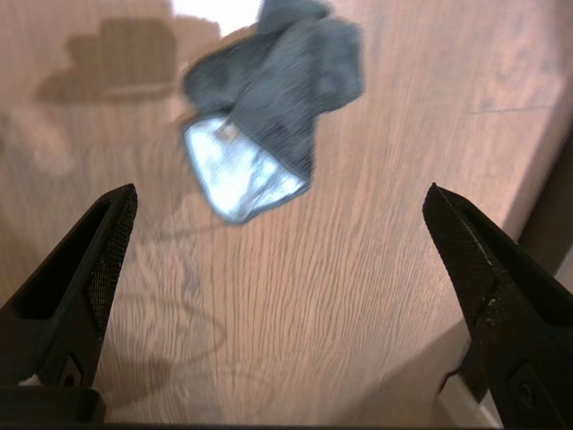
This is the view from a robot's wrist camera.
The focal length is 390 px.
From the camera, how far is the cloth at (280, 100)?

It's about 257 millimetres away.

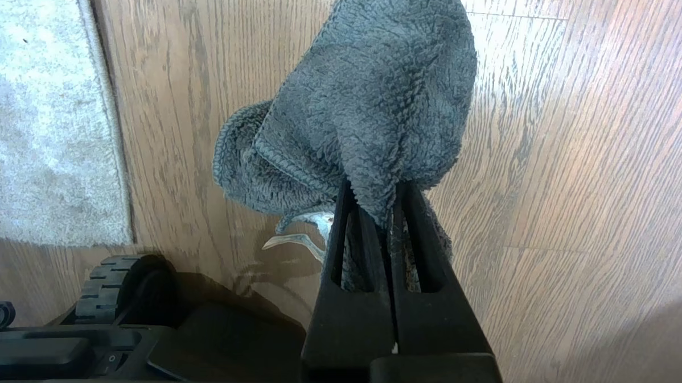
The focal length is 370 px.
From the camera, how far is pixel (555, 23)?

It's about 390 millimetres away.

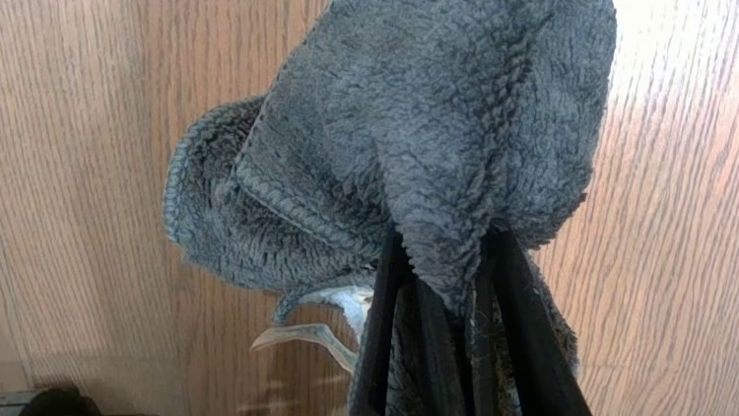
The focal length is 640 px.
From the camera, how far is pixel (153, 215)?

It's about 483 millimetres away.

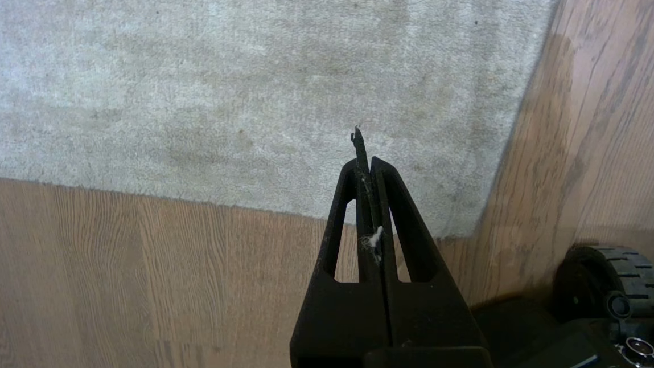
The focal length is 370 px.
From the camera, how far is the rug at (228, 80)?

It's about 452 millimetres away.

